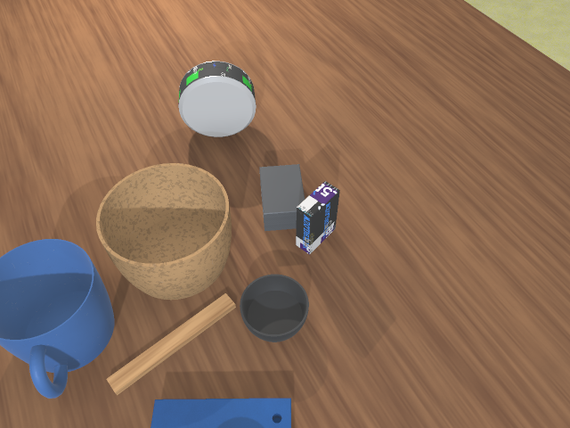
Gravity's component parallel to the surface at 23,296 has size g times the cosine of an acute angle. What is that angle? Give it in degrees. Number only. 6
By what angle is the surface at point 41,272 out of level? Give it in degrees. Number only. 86
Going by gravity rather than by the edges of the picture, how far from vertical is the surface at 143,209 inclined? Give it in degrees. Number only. 9
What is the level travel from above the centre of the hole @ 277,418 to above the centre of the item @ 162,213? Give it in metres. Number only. 0.184
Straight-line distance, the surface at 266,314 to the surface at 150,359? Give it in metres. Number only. 0.104
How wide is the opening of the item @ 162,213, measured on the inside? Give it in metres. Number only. 0.107
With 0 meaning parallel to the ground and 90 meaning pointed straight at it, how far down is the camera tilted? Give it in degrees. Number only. 52
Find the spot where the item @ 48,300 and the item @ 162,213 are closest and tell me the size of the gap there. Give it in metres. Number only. 0.014
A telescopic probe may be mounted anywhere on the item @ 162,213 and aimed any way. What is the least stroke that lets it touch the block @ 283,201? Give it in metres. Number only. 0.033
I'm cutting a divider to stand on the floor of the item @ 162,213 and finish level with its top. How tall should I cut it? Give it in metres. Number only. 0.067
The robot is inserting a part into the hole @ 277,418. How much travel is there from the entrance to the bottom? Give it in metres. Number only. 0.012
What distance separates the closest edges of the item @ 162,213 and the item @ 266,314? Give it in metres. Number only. 0.032
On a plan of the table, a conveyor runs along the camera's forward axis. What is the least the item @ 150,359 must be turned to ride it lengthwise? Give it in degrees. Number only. 50
